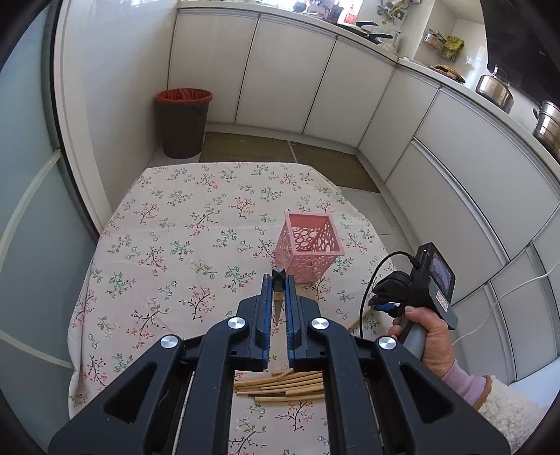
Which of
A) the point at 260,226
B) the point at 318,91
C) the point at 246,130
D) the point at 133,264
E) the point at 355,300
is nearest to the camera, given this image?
the point at 133,264

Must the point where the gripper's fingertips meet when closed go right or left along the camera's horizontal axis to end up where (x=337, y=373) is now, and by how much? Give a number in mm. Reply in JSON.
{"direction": "right", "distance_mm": 17}

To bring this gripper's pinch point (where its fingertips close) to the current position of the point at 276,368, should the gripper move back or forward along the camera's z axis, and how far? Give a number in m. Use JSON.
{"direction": "forward", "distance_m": 0.131}

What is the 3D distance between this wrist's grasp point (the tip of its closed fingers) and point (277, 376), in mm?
208

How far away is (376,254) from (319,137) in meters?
1.019

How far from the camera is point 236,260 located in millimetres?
362

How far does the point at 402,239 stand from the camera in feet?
3.129

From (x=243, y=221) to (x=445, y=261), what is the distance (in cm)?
37.4

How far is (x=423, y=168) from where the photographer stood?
2.655 ft

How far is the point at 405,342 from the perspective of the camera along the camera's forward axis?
0.186 meters

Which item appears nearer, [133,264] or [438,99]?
[133,264]

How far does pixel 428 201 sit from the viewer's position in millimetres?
794

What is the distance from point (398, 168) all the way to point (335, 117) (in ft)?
1.598

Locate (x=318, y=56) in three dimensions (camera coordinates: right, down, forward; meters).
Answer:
(0.197, -0.890, 0.834)

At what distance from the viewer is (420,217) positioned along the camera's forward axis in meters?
0.845

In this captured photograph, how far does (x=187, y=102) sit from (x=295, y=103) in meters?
0.606

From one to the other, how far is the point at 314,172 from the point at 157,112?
0.840 meters

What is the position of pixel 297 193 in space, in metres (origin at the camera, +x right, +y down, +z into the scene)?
(0.042, -0.088, 0.518)

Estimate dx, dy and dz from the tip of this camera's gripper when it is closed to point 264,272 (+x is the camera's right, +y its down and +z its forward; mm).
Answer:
(-27, 39, 231)

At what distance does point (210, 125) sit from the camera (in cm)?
108.4

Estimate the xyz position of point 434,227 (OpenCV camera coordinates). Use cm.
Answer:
(66.6, -0.7, 75.8)

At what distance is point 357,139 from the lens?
1281mm

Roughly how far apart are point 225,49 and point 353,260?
3.532ft

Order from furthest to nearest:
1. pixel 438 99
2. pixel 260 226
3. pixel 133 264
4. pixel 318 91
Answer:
pixel 318 91, pixel 438 99, pixel 260 226, pixel 133 264

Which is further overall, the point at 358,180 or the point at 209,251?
the point at 358,180

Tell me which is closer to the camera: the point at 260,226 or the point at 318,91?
the point at 260,226

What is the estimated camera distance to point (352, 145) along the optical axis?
51.99 inches
